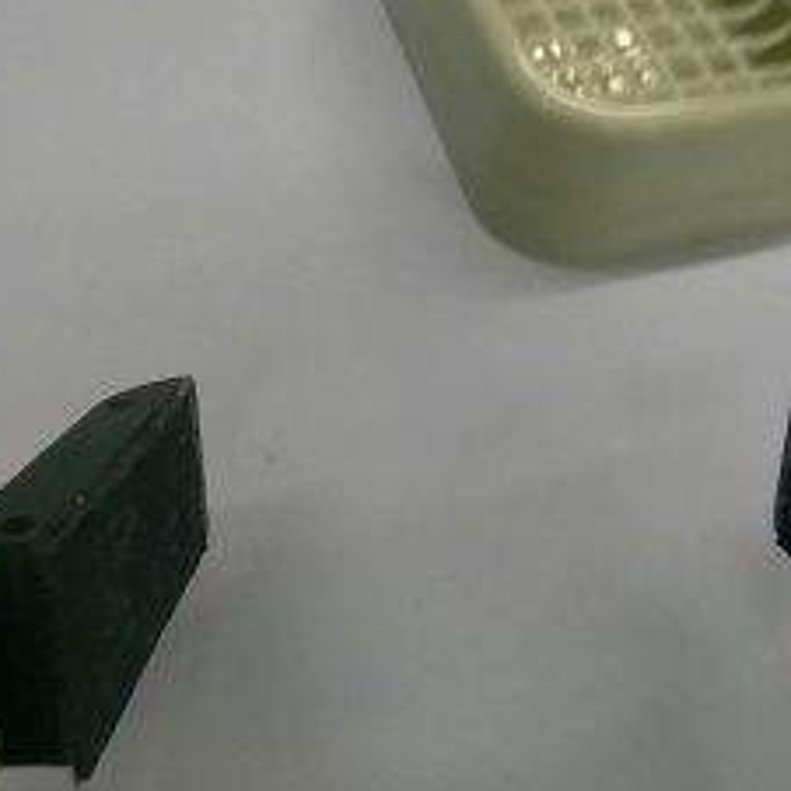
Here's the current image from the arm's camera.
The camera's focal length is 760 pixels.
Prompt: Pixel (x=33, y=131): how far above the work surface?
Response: It's 0.0 cm up.

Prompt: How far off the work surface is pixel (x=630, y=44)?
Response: It's 1.6 cm up.

